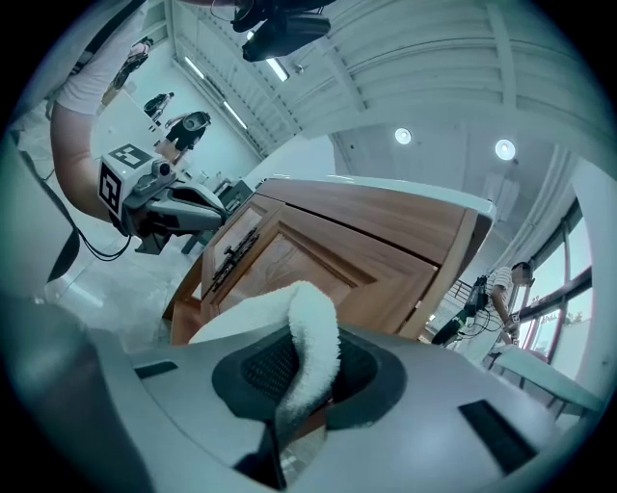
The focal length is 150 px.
Q1. How far does the camera sit from point (379, 136)? Tell me briefly.
A1. Around 14.7 feet.

Q2. If I drew a straight line from point (407, 142) to point (262, 157), how long would it be? Tell me briefly.
A2. They're about 18.1 feet apart.

Q3. Give me the range from the camera to point (243, 117). Tell me briefly.
A3. About 12.5 feet from the camera.

